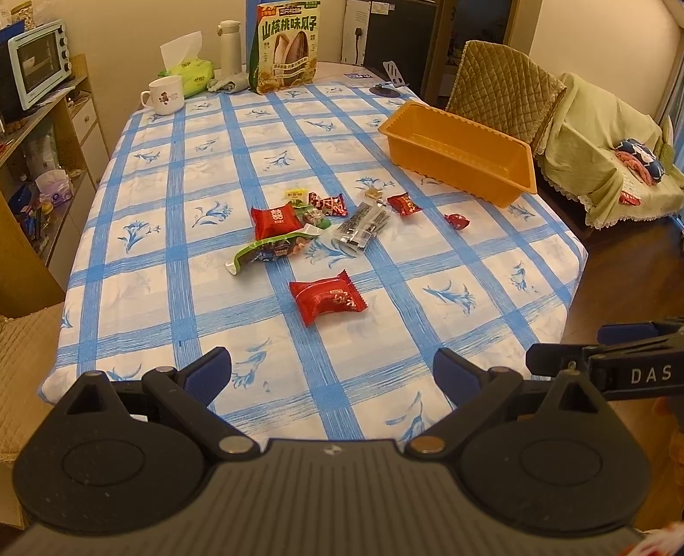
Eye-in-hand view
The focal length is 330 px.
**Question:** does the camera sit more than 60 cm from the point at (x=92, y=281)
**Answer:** no

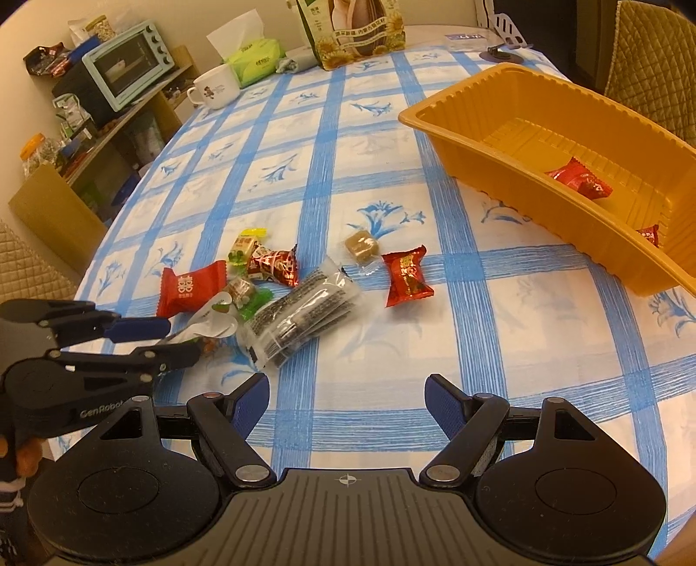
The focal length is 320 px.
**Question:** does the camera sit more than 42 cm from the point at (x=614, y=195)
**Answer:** no

